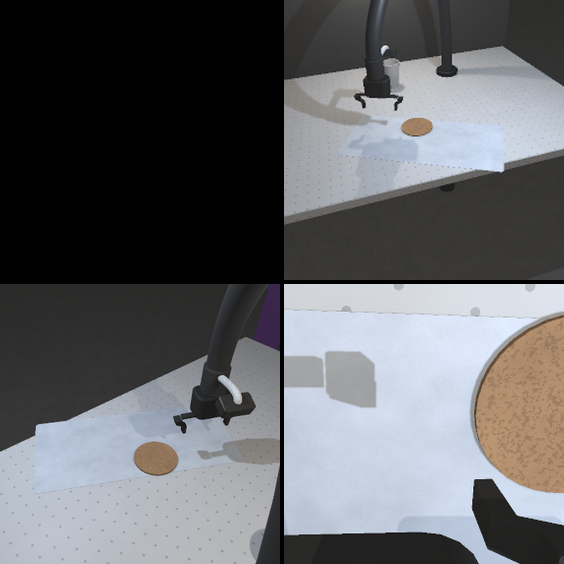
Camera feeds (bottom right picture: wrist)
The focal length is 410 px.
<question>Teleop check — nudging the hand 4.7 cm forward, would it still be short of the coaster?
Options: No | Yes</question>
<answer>Yes</answer>
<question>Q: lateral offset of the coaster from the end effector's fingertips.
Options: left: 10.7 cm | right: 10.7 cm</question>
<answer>right: 10.7 cm</answer>
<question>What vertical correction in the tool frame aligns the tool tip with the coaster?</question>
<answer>up: 1.1 cm</answer>
